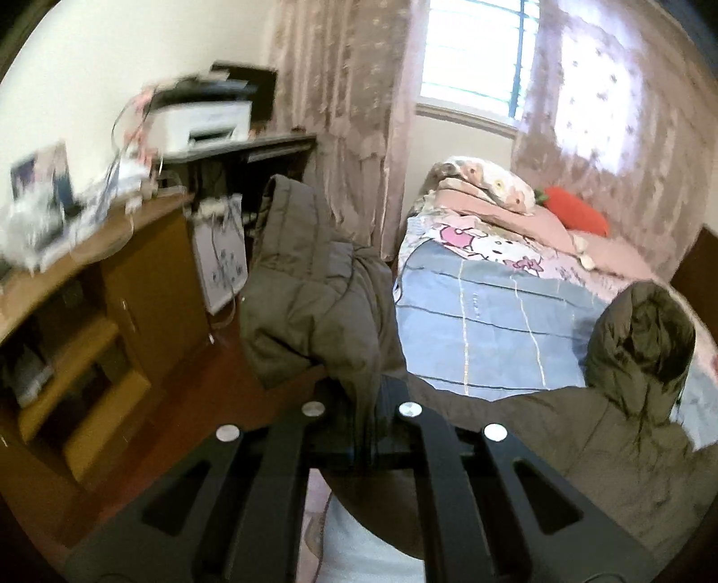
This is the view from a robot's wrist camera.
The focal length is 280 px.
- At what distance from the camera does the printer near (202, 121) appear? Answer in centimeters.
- approximately 70.8 centimeters
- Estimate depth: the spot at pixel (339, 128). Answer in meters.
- approximately 1.258 meters
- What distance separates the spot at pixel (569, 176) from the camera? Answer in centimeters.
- approximately 107.7 centimeters
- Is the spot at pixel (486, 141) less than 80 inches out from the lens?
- yes
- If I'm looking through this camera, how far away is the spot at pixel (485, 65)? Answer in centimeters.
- approximately 106.0 centimeters
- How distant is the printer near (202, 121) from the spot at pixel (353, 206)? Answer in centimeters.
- approximately 92.9 centimeters
